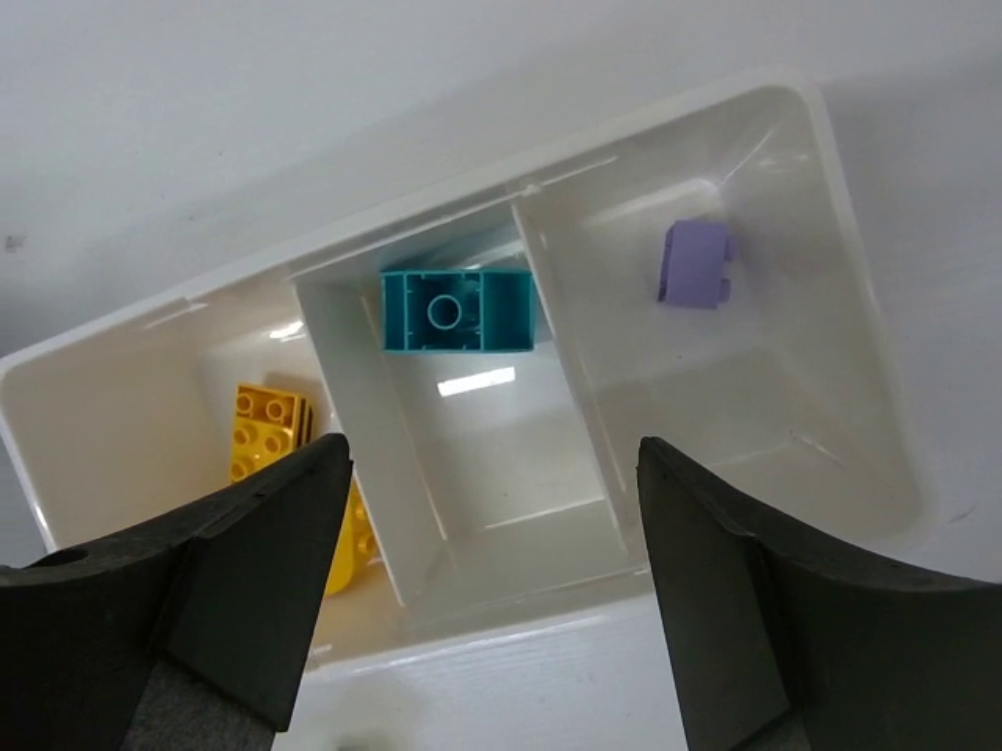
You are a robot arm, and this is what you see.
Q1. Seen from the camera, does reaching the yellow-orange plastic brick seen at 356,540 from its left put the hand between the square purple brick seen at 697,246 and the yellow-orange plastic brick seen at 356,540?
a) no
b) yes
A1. a) no

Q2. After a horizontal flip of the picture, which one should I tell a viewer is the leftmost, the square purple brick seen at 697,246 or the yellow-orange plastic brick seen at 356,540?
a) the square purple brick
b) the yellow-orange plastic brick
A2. a) the square purple brick

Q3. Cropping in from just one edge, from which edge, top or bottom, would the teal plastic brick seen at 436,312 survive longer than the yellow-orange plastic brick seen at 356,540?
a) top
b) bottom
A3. b) bottom

